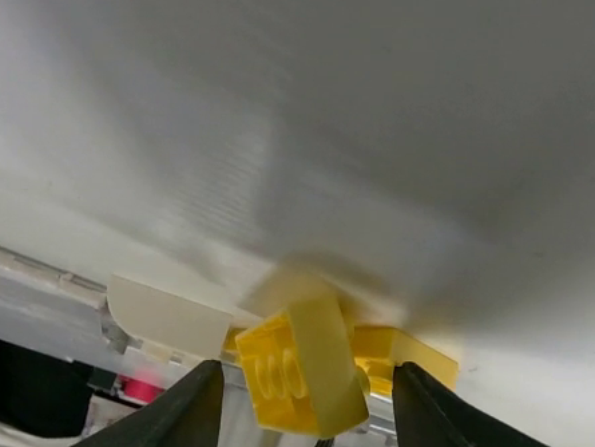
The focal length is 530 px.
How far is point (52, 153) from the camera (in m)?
0.10
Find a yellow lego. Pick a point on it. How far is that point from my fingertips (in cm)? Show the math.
Where the fingertips would meet: at (306, 368), depth ≈ 14.9 cm
Yellow lego: at (308, 384), depth ≈ 12.2 cm
Ahead = object depth - fingertip depth = 12.2 - 14.9 = -2.7 cm
Right of the fingertips ≈ 0.1 cm
Down from the fingertips ≈ 0.0 cm
Straight-line distance = sqrt(ahead^2 + right^2 + down^2) = sqrt((-2.7)^2 + 0.1^2 + 0.0^2) = 2.7 cm
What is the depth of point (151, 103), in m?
0.07
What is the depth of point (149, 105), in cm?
7.6
